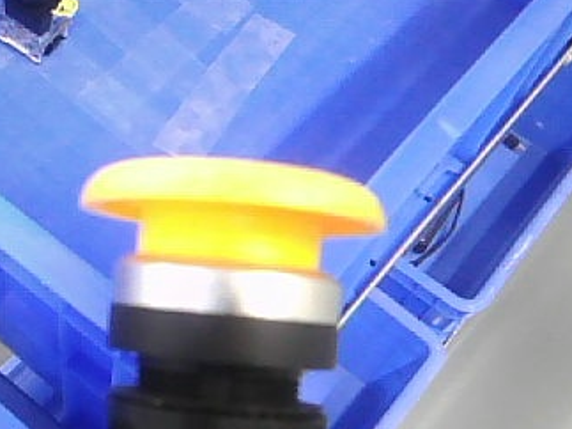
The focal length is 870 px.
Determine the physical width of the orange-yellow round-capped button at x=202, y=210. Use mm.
About 12 millimeters.
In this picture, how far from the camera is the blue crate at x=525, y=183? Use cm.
That's 126.8 centimeters.
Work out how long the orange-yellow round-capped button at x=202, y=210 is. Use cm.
I make the orange-yellow round-capped button at x=202, y=210 about 3.5 centimeters.
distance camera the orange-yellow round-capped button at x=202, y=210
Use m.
Around 0.095 meters.
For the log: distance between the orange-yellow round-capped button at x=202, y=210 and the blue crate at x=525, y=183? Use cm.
About 127.8 centimeters.
